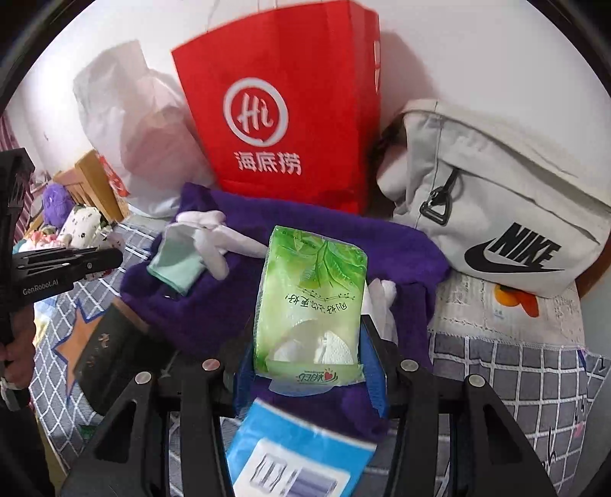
Is the green tissue pack seen at (312, 280) under 9.5 cm across? True or false?
True.
For moving the red paper bag seen at (281, 86) to the green tissue pack seen at (312, 280), state the direction in the image: up or down.
Down.
Which way across the photo must the grey Nike bag seen at (506, 187) be dragged so that it reaches the green tissue pack seen at (312, 280)? Answer right or left.
Left.
Consider the red paper bag seen at (281, 86). Is the grey Nike bag seen at (506, 187) to its right or its left in the image?
Right.
What depth direction, closer to the camera or farther from it, takes the green tissue pack seen at (312, 280) to the red paper bag seen at (281, 86)?
Farther.
